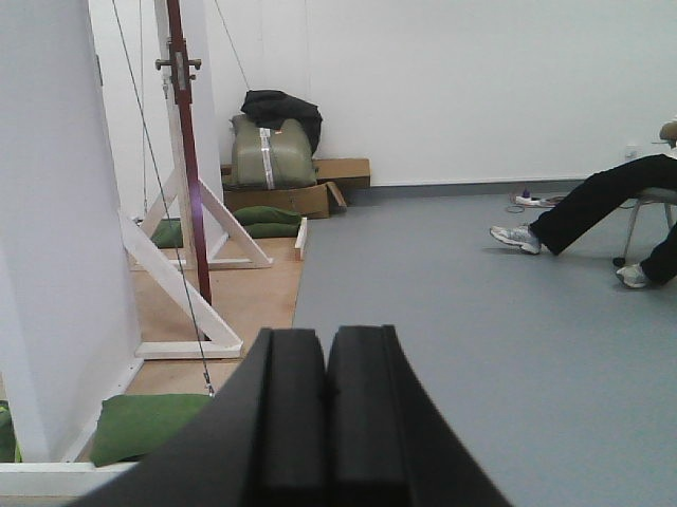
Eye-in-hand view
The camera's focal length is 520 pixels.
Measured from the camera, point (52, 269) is 137.4cm away.
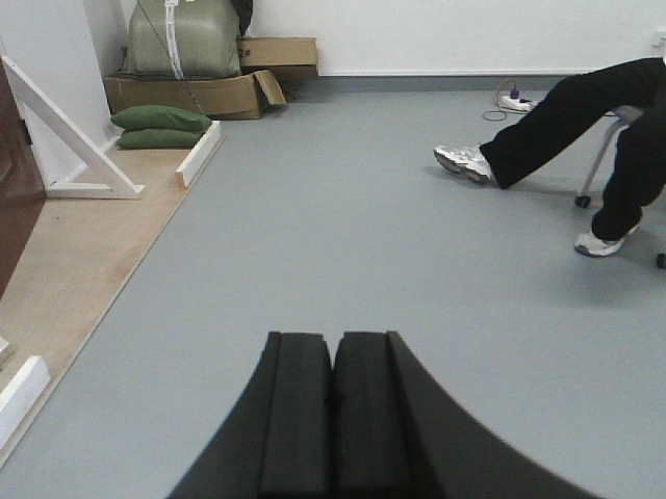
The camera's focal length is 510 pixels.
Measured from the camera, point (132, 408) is 124.1cm away.
